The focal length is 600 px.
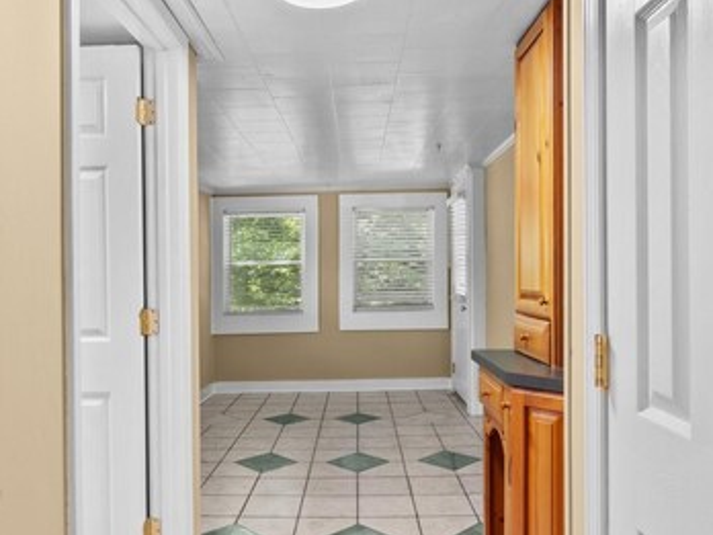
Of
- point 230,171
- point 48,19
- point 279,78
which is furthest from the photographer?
point 230,171

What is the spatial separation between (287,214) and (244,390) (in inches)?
80.9

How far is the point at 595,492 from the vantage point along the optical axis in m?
1.12

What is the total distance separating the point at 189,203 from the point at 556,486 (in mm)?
1552

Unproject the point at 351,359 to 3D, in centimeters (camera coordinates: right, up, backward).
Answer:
(-7, -106, -674)

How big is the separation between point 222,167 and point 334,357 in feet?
8.58

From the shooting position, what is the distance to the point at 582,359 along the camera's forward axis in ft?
3.89

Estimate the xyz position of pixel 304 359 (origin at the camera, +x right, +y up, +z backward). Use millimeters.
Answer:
(-605, -1064, -6732)

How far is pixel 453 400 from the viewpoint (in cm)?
611

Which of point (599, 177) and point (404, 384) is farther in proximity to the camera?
point (404, 384)

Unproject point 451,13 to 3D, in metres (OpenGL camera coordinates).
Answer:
(0.34, 0.91, -2.22)

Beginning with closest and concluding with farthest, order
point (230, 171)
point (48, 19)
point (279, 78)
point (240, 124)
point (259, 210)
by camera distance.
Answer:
point (48, 19) < point (279, 78) < point (240, 124) < point (230, 171) < point (259, 210)

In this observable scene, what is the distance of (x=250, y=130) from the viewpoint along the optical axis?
12.8ft

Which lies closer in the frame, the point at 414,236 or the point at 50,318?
the point at 50,318

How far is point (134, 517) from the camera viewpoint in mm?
2035

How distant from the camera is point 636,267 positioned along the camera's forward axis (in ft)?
3.24

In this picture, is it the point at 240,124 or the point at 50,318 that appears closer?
the point at 50,318

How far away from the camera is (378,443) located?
459cm

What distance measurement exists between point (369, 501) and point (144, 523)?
1606 millimetres

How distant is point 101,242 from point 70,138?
86cm

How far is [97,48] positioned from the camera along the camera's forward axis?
2096 mm

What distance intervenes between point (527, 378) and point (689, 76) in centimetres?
112

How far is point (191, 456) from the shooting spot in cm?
220
